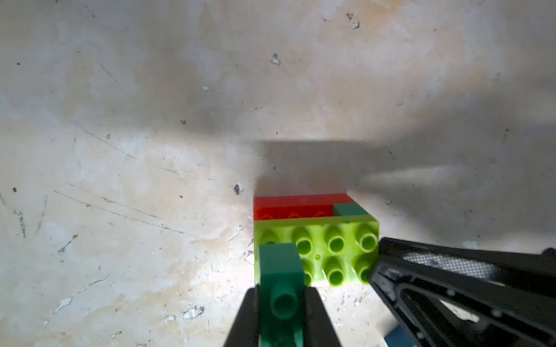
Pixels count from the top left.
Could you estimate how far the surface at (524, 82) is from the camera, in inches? 7.0 inches.
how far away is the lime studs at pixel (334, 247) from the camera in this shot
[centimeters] 13.6 centimeters.
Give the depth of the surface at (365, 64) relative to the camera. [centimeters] 16.7 centimeters.
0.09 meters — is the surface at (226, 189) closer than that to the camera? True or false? False.
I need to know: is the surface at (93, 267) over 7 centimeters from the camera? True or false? True.
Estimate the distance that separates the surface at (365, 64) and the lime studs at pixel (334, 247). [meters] 0.110 meters.
